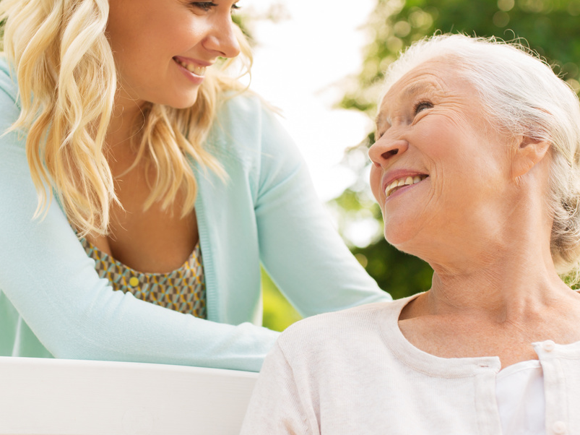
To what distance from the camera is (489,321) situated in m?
1.65

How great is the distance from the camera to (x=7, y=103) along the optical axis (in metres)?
1.77

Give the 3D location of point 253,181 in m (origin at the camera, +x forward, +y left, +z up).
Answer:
(2.05, 0.08, 0.08)

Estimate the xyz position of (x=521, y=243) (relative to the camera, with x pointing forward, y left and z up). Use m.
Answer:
(1.70, -0.40, -0.04)

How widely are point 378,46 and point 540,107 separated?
29.7ft

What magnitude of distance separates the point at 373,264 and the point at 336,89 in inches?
110

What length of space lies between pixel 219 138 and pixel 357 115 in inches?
318

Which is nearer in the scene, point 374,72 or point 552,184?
point 552,184

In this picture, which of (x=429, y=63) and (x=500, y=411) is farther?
(x=429, y=63)

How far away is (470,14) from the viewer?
9.48 metres

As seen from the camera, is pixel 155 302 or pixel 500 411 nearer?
pixel 500 411

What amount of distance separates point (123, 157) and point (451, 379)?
88 cm

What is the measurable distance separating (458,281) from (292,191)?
1.68ft

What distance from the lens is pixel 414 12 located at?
1024 cm

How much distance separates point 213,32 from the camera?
1.95m

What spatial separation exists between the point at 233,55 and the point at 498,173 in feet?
2.07

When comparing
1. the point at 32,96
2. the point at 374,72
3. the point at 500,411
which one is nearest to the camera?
the point at 500,411

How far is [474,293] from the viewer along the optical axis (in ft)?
5.52

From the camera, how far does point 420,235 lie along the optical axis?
65.2 inches

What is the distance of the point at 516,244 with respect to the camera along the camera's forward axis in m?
1.70

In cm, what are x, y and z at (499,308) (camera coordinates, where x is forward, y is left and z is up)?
(166, -36, -15)

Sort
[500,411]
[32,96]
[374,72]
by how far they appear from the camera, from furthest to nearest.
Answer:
[374,72] → [32,96] → [500,411]

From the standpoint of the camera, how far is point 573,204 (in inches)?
71.9
